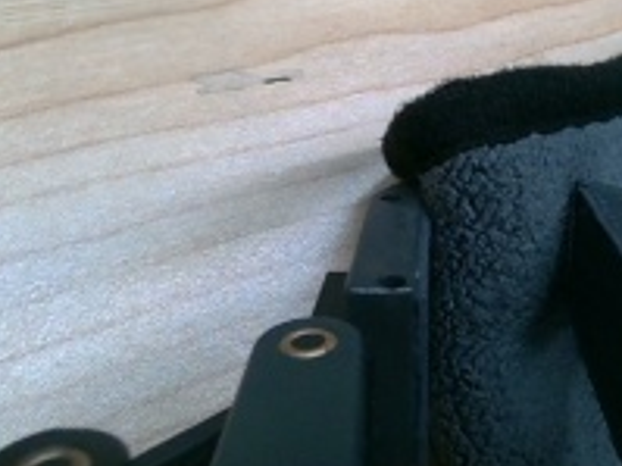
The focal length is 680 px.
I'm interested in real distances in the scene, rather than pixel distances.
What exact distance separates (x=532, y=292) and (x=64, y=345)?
6.4 cm

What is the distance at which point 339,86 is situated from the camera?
13.0 centimetres

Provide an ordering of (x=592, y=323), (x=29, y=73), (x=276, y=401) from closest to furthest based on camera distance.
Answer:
1. (x=276, y=401)
2. (x=592, y=323)
3. (x=29, y=73)

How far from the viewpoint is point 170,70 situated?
124 mm

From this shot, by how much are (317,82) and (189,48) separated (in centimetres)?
2.4

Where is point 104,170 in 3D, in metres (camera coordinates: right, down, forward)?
(-0.031, -0.010, 0.113)

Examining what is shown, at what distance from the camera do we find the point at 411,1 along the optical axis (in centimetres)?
14.6

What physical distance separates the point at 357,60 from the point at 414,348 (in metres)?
0.076

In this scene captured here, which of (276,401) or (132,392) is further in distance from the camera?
(132,392)

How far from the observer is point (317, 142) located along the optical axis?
123mm

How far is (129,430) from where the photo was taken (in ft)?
0.314

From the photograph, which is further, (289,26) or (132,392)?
(289,26)

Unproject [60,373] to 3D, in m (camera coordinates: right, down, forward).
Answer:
(-0.032, 0.018, 0.097)

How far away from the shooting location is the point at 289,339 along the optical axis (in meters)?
0.072

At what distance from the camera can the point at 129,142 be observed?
4.55 inches

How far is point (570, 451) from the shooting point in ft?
0.275

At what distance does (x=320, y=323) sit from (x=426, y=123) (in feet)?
0.104

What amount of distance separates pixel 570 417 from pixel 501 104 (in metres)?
0.043

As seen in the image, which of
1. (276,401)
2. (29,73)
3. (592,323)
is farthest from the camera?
(29,73)

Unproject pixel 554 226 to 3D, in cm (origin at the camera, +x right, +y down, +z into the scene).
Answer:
(3.5, -0.1, 9.4)

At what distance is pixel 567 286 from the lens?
0.094 meters

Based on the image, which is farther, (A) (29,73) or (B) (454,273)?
(A) (29,73)

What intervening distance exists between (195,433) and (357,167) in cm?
6.4
